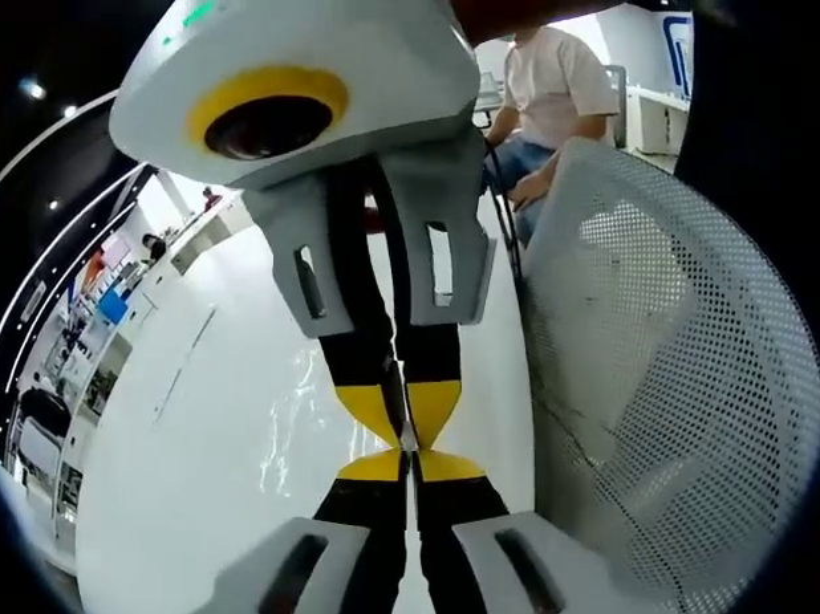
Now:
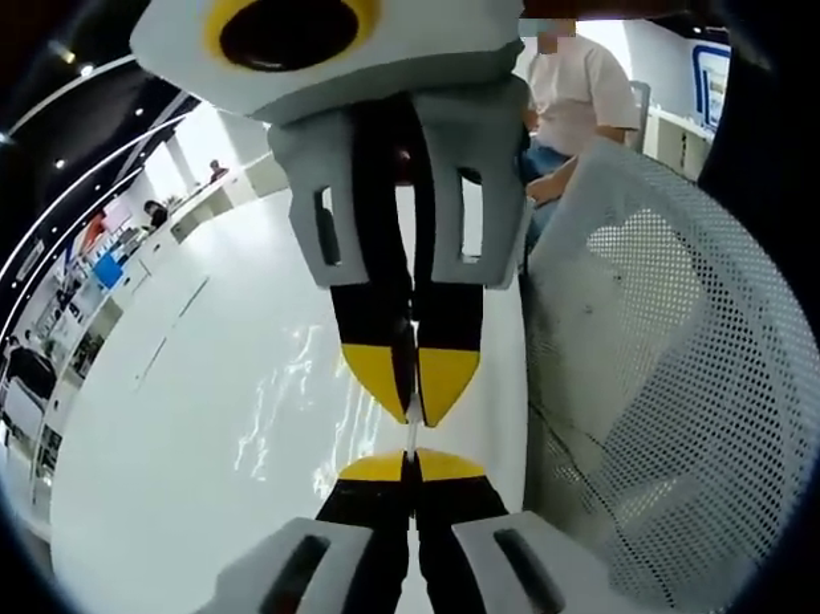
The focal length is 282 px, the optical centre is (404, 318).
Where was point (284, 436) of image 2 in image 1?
[302, 454]
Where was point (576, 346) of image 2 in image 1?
[575, 340]
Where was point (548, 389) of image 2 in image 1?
[552, 384]
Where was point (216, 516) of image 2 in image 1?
[243, 536]
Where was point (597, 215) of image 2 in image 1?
[585, 208]
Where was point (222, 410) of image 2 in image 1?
[240, 434]
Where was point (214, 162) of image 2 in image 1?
[206, 190]
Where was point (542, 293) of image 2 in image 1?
[538, 291]
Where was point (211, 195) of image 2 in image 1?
[208, 223]
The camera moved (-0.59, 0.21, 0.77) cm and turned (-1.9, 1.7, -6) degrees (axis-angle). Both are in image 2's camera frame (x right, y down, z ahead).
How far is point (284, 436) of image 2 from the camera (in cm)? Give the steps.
In image 1: (302, 454)
Lens distortion: too large to triangulate
Estimated depth ≈ 20.9 cm
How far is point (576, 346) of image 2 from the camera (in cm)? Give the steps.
In image 1: (575, 340)
Lens distortion: too large to triangulate
Estimated depth ≈ 17.7 cm
